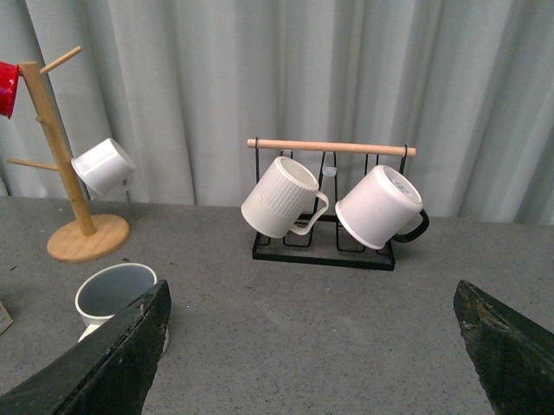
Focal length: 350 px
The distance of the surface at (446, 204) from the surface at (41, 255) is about 73.3cm.
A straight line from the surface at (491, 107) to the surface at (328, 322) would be 47.4cm long.
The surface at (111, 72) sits 59.3cm from the camera.
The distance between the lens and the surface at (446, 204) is 67.0cm.
